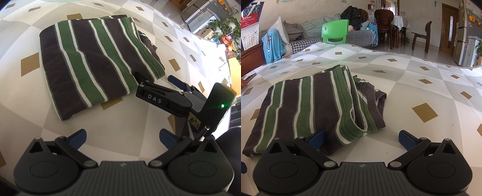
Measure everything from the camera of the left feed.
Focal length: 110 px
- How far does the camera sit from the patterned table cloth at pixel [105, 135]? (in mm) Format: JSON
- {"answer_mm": 176}
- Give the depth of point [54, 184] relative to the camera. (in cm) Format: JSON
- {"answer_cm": 3.7}
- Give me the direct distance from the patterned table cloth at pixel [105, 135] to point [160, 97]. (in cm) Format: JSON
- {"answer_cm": 10.4}
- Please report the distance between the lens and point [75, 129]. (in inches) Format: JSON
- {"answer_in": 6.3}
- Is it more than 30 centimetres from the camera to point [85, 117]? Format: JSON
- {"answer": false}
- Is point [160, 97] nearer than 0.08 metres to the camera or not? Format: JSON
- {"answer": false}
